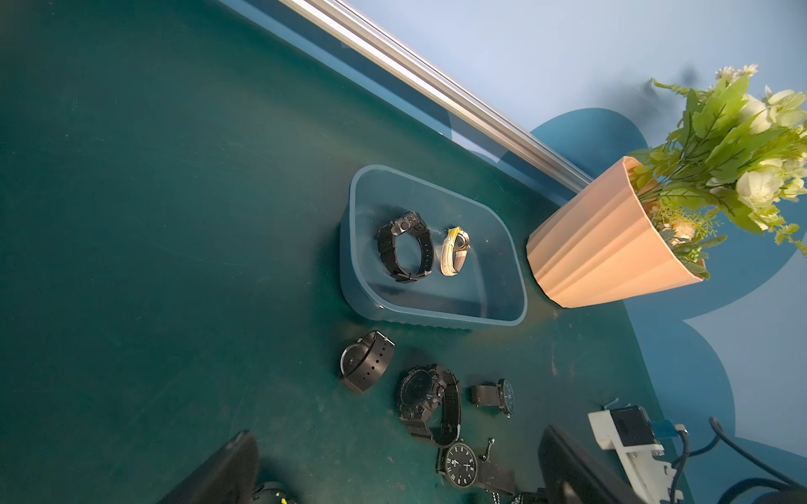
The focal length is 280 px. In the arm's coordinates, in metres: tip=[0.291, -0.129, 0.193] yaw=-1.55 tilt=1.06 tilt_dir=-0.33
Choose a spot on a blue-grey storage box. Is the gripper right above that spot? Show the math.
Blue-grey storage box: at (480, 298)
Spot straight below the gripper: (285, 423)
Offset right in the image ≈ 0.234 m
Offset up in the image ≈ 0.146 m
Image right, in the arm's axes = (cos(yaw), sin(yaw)) = (cos(-1.55), sin(-1.55)) = (0.021, -1.000)
Image up, in the arm's axes = (-sin(yaw), cos(yaw)) = (1.000, 0.021)
Move = offset right × image right + offset up × image up = 0.234 × (0.021, -1.000) + 0.146 × (1.000, 0.021) = (0.151, -0.231) m
Target = tip + move = (0.291, -0.129) + (0.151, -0.231) = (0.442, -0.360) m
Distance to move = √(0.151² + (-0.231)²) = 0.276 m
Lined up (within 0.02 m)? 0.276 ≥ 0.02, so no
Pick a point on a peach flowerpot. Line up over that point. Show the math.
Peach flowerpot: at (601, 256)
Spot straight below the gripper: (285, 423)
Offset right in the image ≈ 0.373 m
Offset up in the image ≈ 0.198 m
Image right, in the arm's axes = (cos(yaw), sin(yaw)) = (cos(-1.55), sin(-1.55)) = (0.021, -1.000)
Image up, in the arm's axes = (-sin(yaw), cos(yaw)) = (1.000, 0.021)
Move = offset right × image right + offset up × image up = 0.373 × (0.021, -1.000) + 0.198 × (1.000, 0.021) = (0.206, -0.369) m
Target = tip + move = (0.291, -0.129) + (0.206, -0.369) = (0.497, -0.498) m
Distance to move = √(0.206² + (-0.369)²) = 0.423 m
Lined up already (within 0.02 m)? 0.423 ≥ 0.02, so no
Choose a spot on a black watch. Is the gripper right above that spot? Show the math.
Black watch: at (486, 394)
Spot straight below the gripper: (285, 423)
Offset right in the image ≈ 0.213 m
Offset up in the image ≈ 0.028 m
Image right, in the arm's axes = (cos(yaw), sin(yaw)) = (cos(-1.55), sin(-1.55)) = (0.021, -1.000)
Image up, in the arm's axes = (-sin(yaw), cos(yaw)) = (1.000, 0.021)
Move = offset right × image right + offset up × image up = 0.213 × (0.021, -1.000) + 0.028 × (1.000, 0.021) = (0.032, -0.212) m
Target = tip + move = (0.291, -0.129) + (0.032, -0.212) = (0.323, -0.341) m
Distance to move = √(0.032² + (-0.212)²) = 0.214 m
Lined up (within 0.02 m)? 0.214 ≥ 0.02, so no
